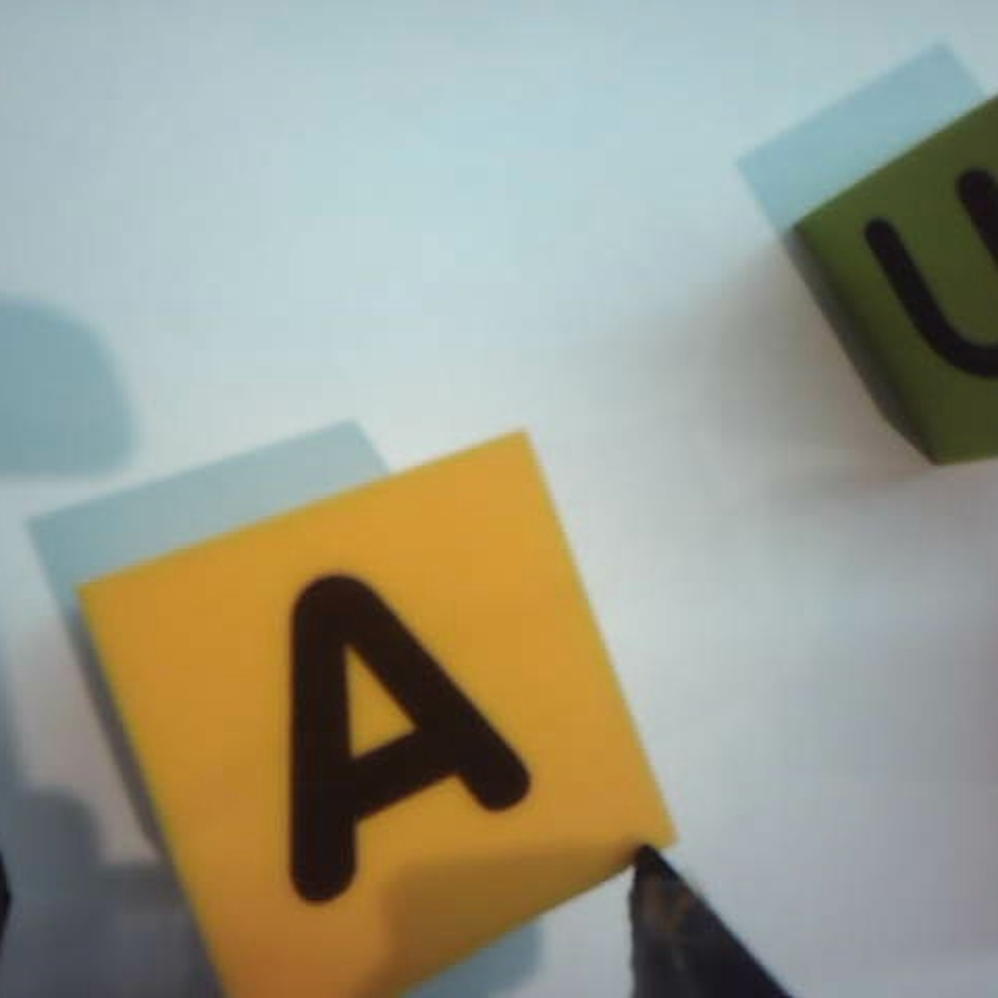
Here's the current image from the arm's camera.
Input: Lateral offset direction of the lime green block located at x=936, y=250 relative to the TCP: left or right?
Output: right
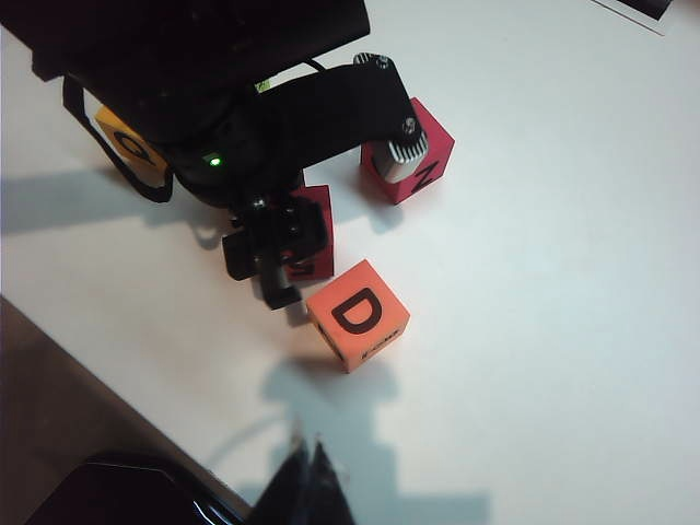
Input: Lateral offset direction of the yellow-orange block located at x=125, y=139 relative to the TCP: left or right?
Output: left
